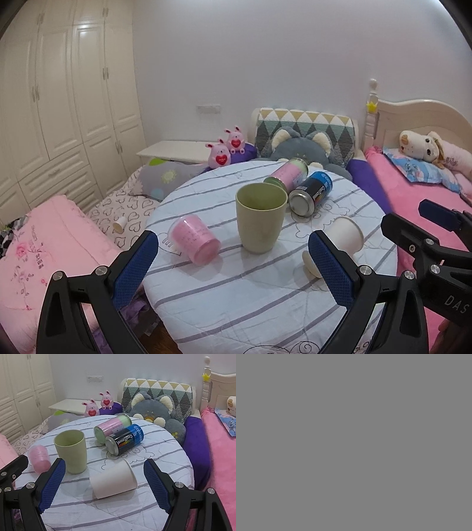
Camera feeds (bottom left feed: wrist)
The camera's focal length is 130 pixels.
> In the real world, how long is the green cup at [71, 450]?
~4.7 inches.
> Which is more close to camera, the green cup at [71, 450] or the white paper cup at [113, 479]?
The white paper cup.
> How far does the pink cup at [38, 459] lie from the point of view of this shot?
~11.7 inches.
